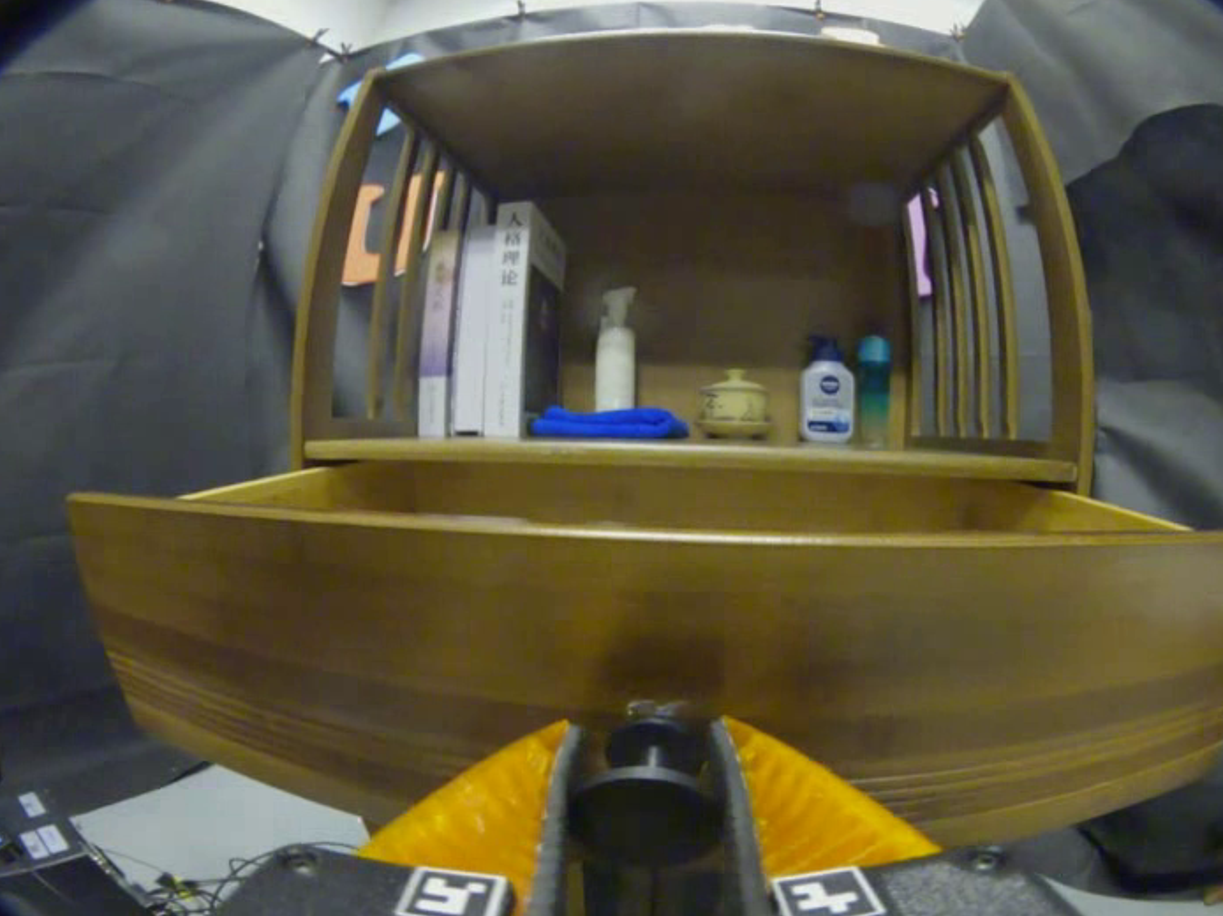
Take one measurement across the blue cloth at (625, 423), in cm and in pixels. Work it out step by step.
Real size ≈ 14.4 cm
Edge pixels: (534, 422), (684, 425)
Apparent size = sqrt((684 - 534)^2 + (425 - 422)^2) = 150 px
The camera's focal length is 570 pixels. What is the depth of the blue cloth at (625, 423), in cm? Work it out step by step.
Distance = focal length * real size / apparent size = 570 * 14.4 / 150 = 54.7 cm
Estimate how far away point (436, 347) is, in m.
0.517
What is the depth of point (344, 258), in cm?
35.8
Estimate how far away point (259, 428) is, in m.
1.073
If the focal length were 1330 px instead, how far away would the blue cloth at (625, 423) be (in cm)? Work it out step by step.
Distance = focal length * real size / apparent size = 1330 * 14.4 / 150 = 127.7 cm
